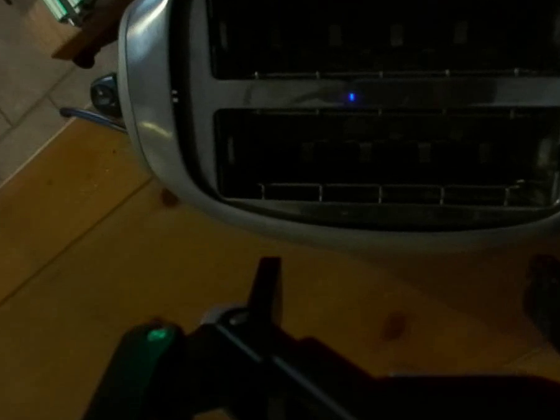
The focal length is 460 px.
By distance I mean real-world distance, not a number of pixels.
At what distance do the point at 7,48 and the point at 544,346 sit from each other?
138.1cm

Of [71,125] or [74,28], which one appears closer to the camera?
[71,125]

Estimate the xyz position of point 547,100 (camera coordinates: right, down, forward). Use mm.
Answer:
(100, -41, 163)

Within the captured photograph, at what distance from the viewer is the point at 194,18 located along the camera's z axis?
18.6 cm

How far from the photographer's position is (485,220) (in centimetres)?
17.4

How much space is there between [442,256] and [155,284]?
25.7 cm

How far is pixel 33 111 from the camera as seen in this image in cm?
126.8

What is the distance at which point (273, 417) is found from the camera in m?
0.098

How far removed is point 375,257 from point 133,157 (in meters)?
0.224

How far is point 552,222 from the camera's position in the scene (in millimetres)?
166

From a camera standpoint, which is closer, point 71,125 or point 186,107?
point 186,107

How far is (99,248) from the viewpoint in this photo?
17.14 inches

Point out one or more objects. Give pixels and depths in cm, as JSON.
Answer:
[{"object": "metal bar", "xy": [387, 94], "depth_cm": 17.7}]

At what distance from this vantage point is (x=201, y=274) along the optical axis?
41.6 cm

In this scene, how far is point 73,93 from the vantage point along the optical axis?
48.65 inches

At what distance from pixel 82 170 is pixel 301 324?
237 mm

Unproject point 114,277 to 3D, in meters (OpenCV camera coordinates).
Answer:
(-0.153, 0.063, 0.439)
